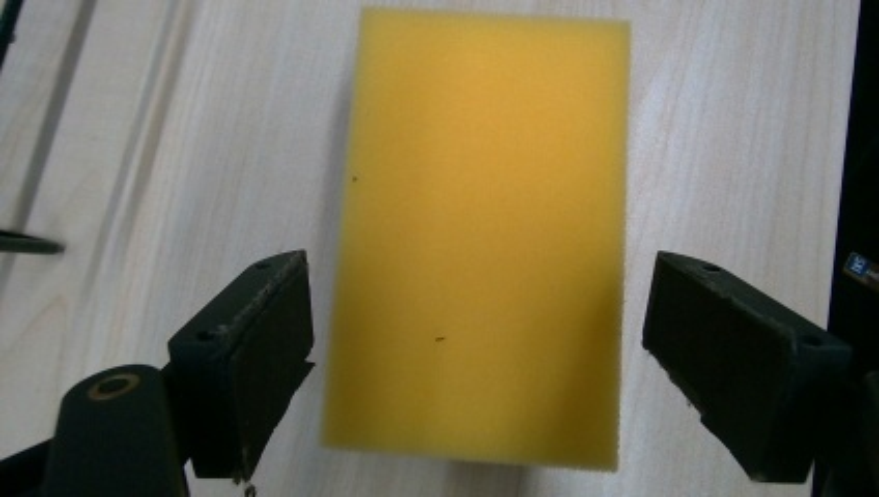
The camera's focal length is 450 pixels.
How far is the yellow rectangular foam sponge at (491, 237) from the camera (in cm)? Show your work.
Real span ≈ 6.7 cm
Endpoints: (344, 228), (623, 246)
Span in pixels = √((623 - 344)² + (246 - 228)²) = 280 px
Depth = focal length · real span / span in pixels = 450 · 6.7 / 280 = 10.8 cm
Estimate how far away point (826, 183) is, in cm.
14.3
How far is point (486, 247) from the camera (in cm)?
10.7
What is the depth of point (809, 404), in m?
0.06
